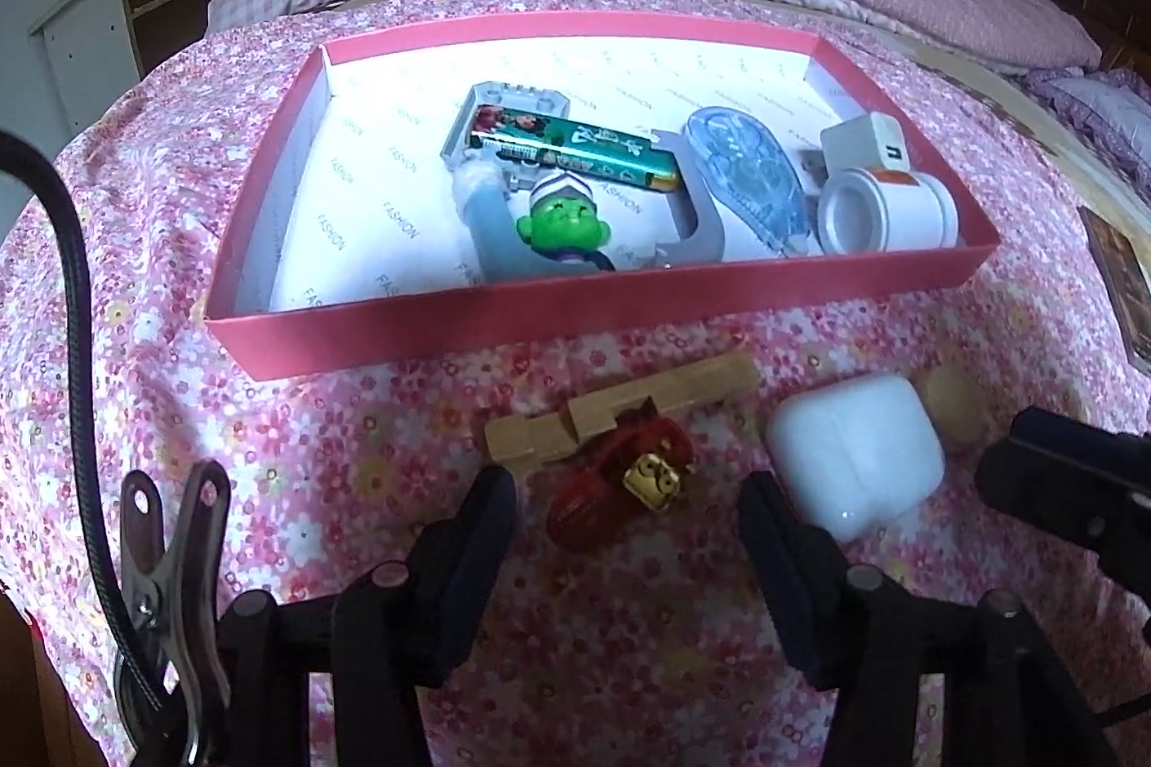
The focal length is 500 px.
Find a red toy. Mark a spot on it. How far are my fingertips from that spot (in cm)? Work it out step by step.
Where the fingertips would meet: pixel (621, 480), depth ≈ 13.1 cm
Red toy: pixel (636, 475), depth ≈ 11.5 cm
Forward = object depth - fingertip depth = 11.5 - 13.1 = -1.6 cm
Right of the fingertips ≈ 0.3 cm
Down from the fingertips ≈ -0.6 cm
Total distance = √(forward² + right² + down²) = √((-1.6)² + 0.3² + (-0.6)²) = 1.7 cm
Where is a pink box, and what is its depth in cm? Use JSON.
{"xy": [477, 316], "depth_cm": 12.4}
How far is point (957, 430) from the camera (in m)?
0.140
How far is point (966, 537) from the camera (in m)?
0.129
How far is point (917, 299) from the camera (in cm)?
18.0
